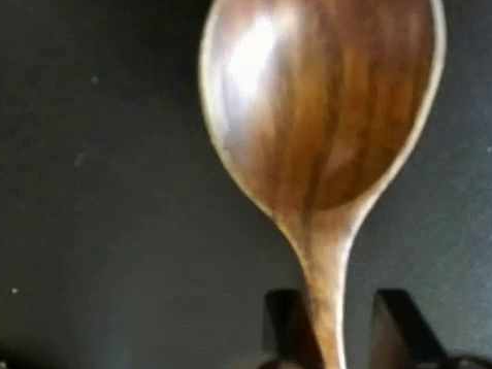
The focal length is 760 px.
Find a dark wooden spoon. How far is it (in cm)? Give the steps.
Position in the image: (325, 65)
Edge pixels: (204, 119), (398, 172)
Span in pixels = √((398 - 204)² + (172 - 119)²) = 201 px
True span ≈ 3.7 cm
Depth = focal length · true span / span in pixels = 760 · 3.7 / 201 = 14.0 cm
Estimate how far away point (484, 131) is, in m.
0.155
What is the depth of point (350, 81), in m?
0.132
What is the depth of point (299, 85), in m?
0.133
